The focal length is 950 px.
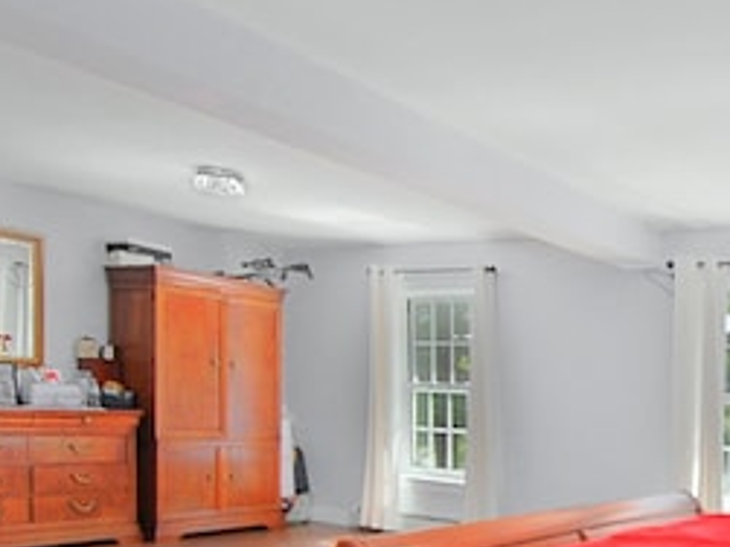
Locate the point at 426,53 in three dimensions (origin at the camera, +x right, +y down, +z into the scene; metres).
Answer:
(0.23, -0.76, 3.36)

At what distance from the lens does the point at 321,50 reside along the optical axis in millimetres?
3439

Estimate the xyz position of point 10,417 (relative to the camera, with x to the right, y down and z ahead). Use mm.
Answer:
(-2120, 908, 6452)

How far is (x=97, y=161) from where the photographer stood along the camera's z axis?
5.80 meters

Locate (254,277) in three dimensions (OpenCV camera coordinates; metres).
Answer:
(-0.86, 0.05, 8.30)

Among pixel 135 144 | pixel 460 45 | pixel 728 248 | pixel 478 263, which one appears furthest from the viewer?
pixel 478 263

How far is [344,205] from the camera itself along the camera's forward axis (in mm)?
6436

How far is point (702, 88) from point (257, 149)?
2.43m

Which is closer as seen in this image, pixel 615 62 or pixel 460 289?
pixel 615 62

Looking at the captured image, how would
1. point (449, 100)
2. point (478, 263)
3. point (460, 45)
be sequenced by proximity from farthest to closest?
point (478, 263) → point (449, 100) → point (460, 45)

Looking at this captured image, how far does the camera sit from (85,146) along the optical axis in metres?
5.45

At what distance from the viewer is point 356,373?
808 centimetres

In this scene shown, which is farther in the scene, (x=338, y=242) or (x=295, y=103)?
(x=338, y=242)

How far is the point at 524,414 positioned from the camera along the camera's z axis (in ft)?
23.2

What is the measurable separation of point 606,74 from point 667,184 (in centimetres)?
183

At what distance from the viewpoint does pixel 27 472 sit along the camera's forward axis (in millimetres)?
6508

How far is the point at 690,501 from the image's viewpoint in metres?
3.80

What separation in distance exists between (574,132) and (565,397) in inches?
125

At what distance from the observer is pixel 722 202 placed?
17.8 feet

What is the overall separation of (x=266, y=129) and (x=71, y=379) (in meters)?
4.04

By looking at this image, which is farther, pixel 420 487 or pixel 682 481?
pixel 420 487

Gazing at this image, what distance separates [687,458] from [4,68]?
4.43m

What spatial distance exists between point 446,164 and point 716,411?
2990 mm
